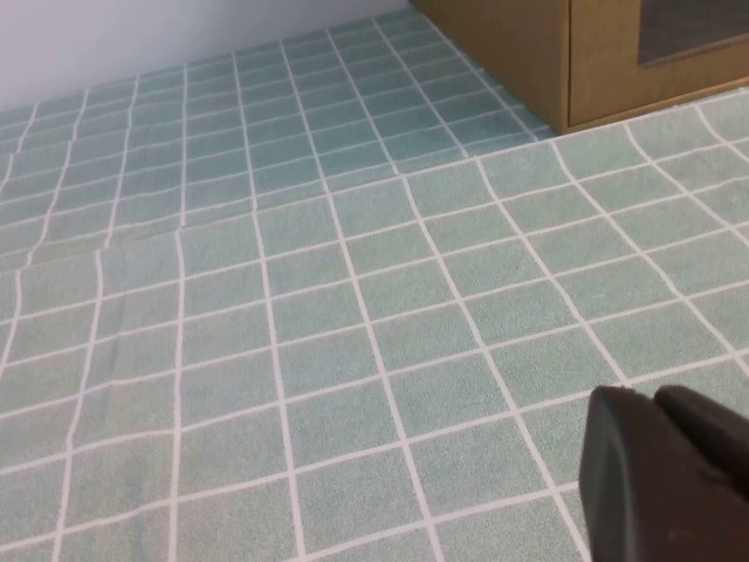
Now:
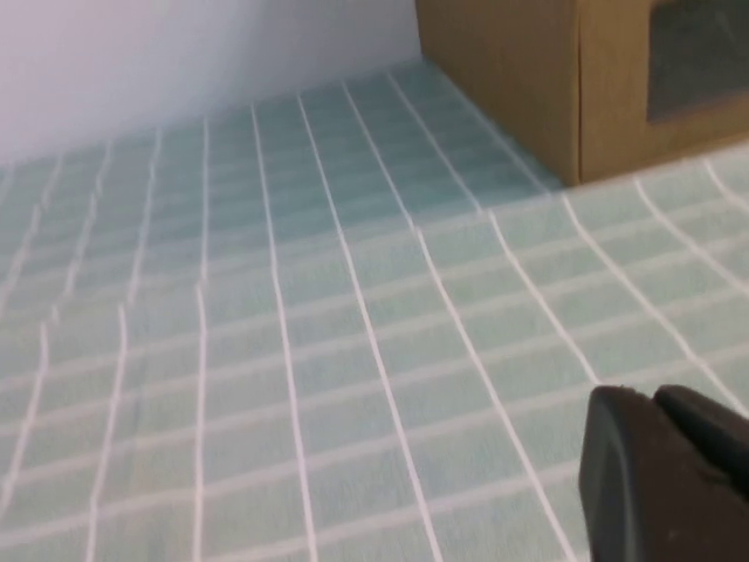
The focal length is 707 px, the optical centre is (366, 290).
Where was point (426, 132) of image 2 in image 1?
[412, 80]
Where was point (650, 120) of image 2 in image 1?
[641, 63]
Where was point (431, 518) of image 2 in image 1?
[411, 448]
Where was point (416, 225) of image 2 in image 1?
[401, 172]
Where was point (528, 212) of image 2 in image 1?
[515, 157]
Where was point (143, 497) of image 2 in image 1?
[120, 436]
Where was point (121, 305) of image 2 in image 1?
[98, 251]
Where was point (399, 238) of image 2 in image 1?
[384, 184]
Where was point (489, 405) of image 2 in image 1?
[472, 345]
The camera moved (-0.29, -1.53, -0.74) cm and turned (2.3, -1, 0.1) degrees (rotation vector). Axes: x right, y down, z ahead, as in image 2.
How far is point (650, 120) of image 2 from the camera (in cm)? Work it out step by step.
Same point in image 1: (641, 63)
Lens distortion: small
With the camera's turn undone = (641, 63) rotated by (-2.3, 1, -0.1) degrees = (652, 92)
Shift in y = 92 - 120 = -28 px
Pixels from centre = 92 - 290 = -198 px
Depth = (focal length × move down - pixels from centre × move ahead) / shift = (707 × (-1.53) - (-198) × (-0.74)) / (-28) = (-1081.71 - 146.52) / (-28) = -1228.23 / (-28) = 43.9 cm
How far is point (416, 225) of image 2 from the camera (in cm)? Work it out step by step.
Same point in image 1: (401, 172)
Lens distortion: small
With the camera's turn undone = (401, 172) rotated by (-2.3, 1, -0.1) degrees = (413, 201)
Shift in y = 201 - 225 = -24 px
Pixels from centre = 201 - 290 = -89 px
Depth = (focal length × move down - pixels from centre × move ahead) / shift = (707 × (-1.53) - (-89) × (-0.74)) / (-24) = (-1081.71 - 65.86) / (-24) = -1147.57 / (-24) = 47.8 cm
